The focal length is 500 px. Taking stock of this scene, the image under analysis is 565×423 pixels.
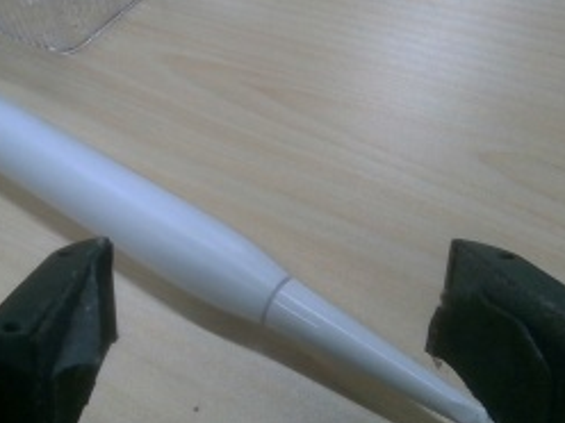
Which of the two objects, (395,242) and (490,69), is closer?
(395,242)

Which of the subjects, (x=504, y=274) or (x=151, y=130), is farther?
(x=151, y=130)

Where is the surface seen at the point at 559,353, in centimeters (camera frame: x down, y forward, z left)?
(2.0, 7.2, -3.8)

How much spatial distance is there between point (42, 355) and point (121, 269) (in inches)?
4.12

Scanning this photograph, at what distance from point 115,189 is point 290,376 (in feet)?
0.266

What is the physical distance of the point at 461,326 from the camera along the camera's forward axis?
0.306ft

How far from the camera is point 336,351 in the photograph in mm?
135

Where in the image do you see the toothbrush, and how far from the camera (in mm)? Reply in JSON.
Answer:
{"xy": [137, 219], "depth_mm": 153}

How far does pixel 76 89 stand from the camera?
21.9cm

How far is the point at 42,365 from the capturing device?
6.2 cm

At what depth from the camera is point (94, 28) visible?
24.1cm

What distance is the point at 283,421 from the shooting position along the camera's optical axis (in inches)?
5.35

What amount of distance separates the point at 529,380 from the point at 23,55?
250 millimetres

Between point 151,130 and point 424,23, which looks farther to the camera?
point 424,23

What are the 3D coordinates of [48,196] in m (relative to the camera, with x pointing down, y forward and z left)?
(-0.005, 0.166, 0.082)

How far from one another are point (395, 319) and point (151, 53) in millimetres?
168

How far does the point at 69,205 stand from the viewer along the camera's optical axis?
0.533ft

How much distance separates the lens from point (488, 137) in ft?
0.676
